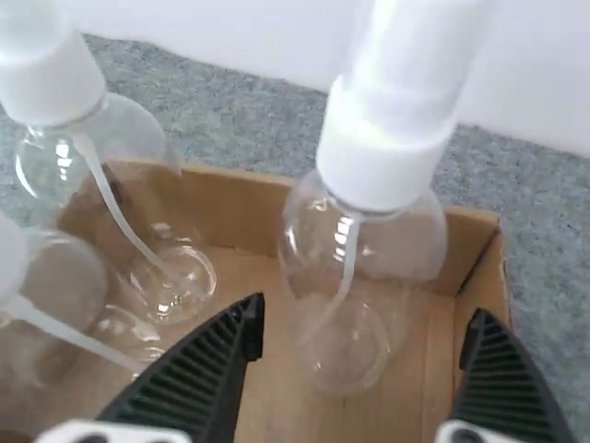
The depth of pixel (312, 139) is 10 inches.
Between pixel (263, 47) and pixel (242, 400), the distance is 9 inches.
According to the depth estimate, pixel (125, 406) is 3 inches from the camera.
